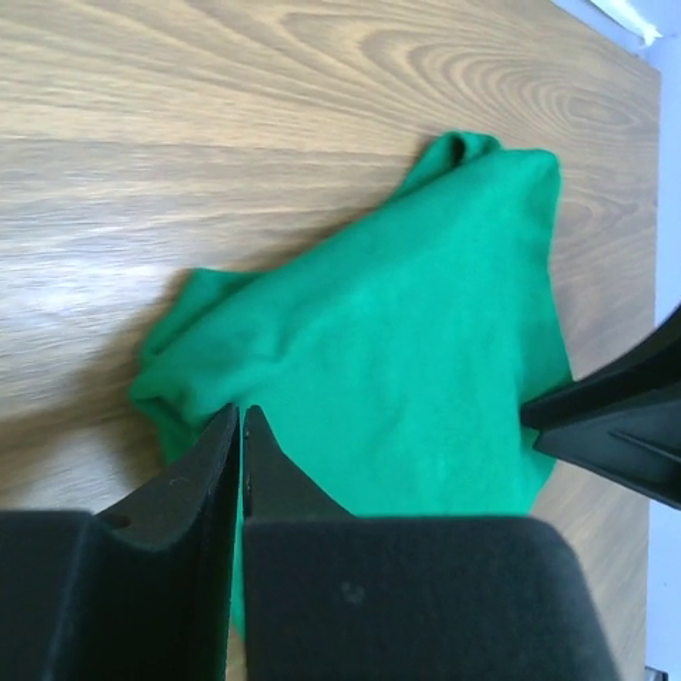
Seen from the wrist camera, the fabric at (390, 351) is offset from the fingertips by 6 centimetres right.
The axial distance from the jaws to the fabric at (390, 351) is 6 centimetres.
